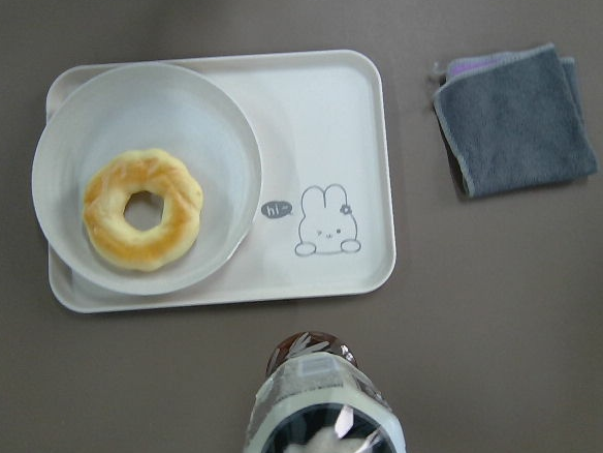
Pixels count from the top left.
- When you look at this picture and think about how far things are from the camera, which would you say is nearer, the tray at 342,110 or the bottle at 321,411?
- The bottle is in front.
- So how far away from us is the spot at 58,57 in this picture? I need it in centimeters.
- That's 44.7 centimetres.
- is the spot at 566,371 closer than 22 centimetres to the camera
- No
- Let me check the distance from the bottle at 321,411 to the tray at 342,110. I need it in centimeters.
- roughly 31.9 centimetres
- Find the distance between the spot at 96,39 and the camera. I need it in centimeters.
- Its depth is about 44.9 centimetres.
